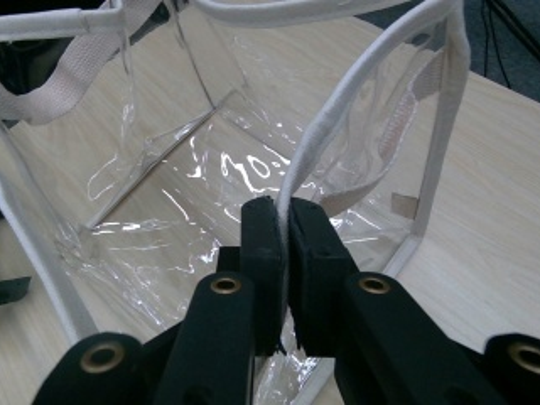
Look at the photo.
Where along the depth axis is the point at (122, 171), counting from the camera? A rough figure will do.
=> 368 millimetres or so.
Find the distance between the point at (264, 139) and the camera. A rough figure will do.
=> That's 372 millimetres.
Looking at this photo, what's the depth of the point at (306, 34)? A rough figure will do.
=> Depth: 443 millimetres.
